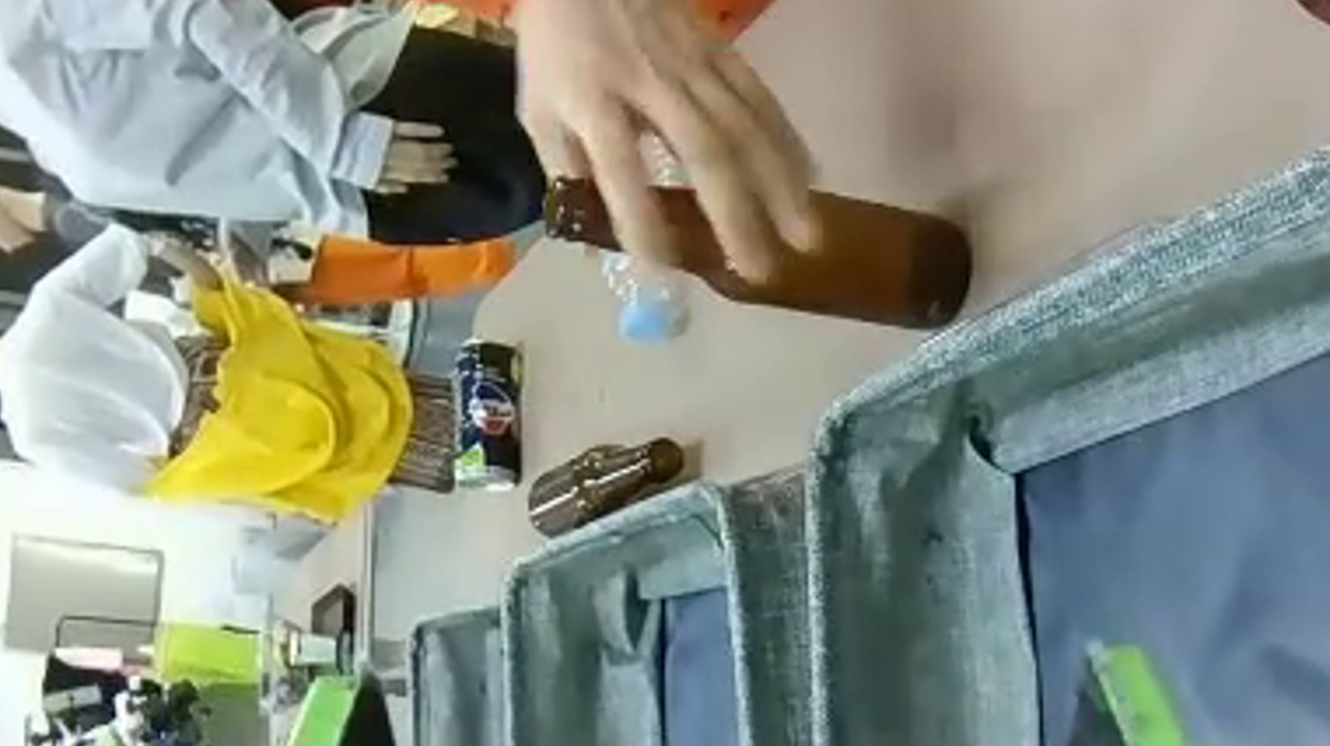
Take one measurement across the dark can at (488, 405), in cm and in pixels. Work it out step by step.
Actual size ≈ 13.3 cm
Endpoints: (488, 344), (488, 488)
Apparent size = 488 − 344 = 144 px
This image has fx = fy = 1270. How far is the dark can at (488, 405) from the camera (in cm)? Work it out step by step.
Depth = focal length × actual size ÷ apparent size = 1270 × 13.3 ÷ 144 = 117.3 cm
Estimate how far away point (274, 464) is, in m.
2.56
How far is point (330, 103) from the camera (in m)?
1.34
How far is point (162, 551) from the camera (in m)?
5.45
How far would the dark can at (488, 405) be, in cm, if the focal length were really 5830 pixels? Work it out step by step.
Depth = focal length × actual size ÷ apparent size = 5830 × 13.3 ÷ 144 = 538.5 cm
